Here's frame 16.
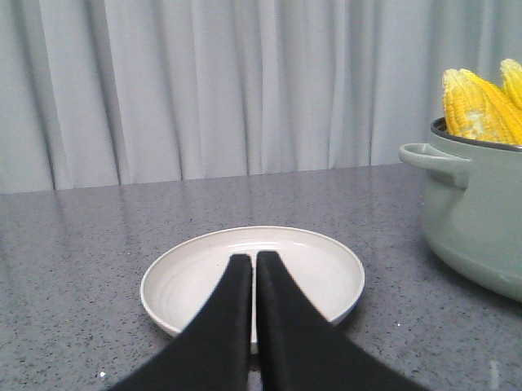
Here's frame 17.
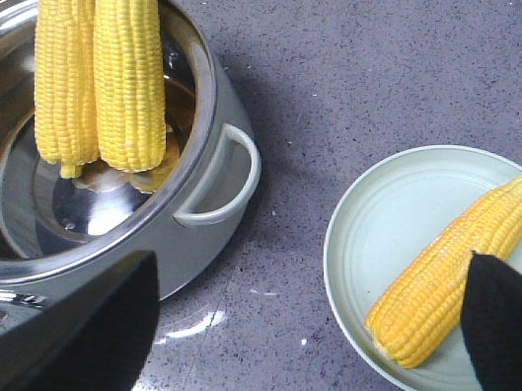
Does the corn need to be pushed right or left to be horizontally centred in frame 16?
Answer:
left
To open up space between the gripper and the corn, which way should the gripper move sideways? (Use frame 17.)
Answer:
left
